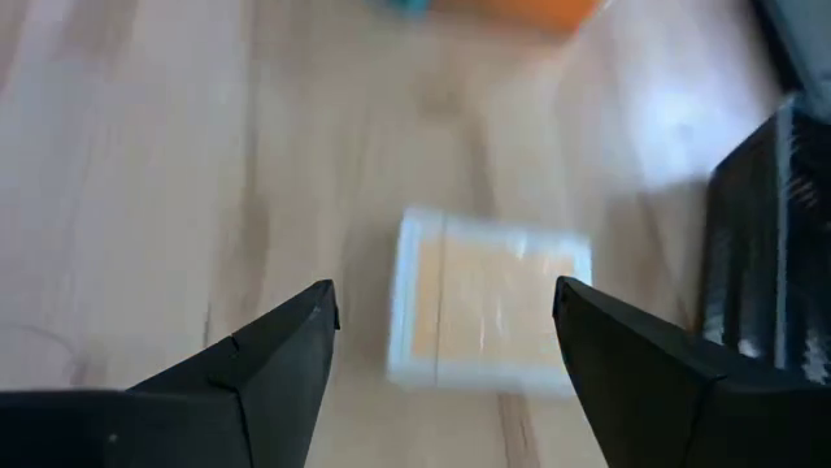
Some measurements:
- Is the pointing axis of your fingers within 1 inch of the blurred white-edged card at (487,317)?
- nope
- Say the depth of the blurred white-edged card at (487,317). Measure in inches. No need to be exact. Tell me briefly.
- Close to 7 inches.
